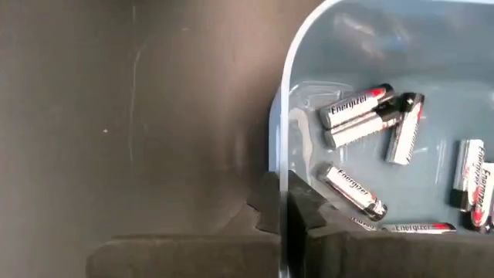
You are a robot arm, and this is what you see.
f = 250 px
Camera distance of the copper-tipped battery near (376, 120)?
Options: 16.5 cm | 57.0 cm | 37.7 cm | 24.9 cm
16.5 cm
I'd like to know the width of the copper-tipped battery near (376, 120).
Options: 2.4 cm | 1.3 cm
1.3 cm
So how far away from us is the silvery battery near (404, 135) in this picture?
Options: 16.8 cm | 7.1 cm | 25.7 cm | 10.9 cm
16.8 cm
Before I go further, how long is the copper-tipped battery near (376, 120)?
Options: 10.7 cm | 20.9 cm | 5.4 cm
5.4 cm
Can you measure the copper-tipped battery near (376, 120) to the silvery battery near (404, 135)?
2.3 cm.
